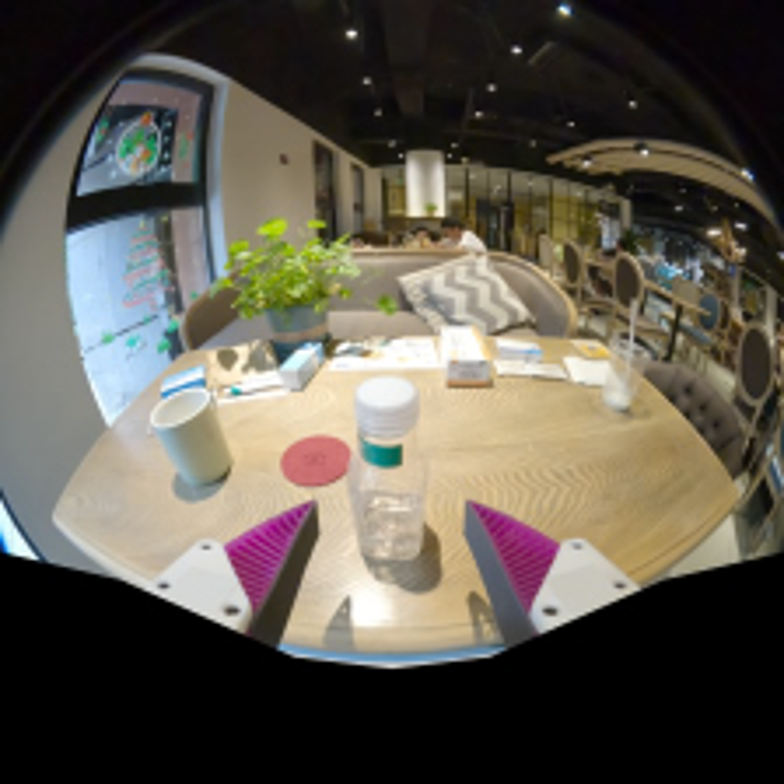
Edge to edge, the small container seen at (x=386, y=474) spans 5.1 centimetres.
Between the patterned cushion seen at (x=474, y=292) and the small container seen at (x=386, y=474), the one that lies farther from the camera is the patterned cushion.
